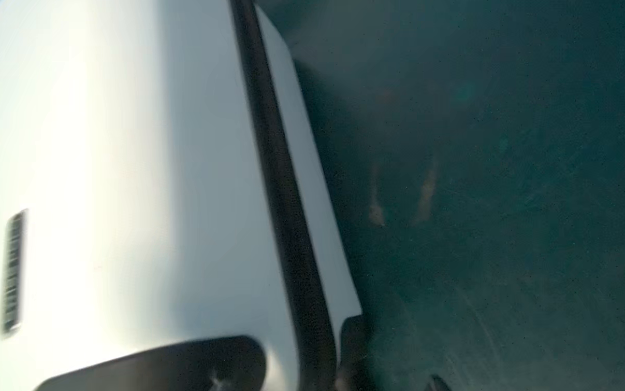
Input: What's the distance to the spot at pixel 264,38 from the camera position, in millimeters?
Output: 303
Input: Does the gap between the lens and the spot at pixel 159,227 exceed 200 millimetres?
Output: No.
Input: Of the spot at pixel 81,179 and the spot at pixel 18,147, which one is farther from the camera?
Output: spot at pixel 18,147
